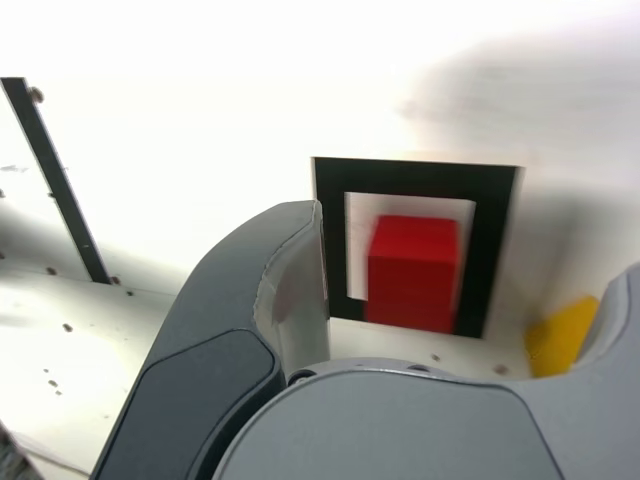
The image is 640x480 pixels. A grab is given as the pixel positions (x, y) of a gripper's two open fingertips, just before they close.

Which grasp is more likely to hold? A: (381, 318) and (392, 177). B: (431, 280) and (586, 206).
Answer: A

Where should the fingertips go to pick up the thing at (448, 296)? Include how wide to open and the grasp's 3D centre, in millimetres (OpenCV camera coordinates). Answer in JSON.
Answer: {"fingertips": [[353, 253], [479, 266]], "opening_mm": 63, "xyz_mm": [50, 10, 199]}

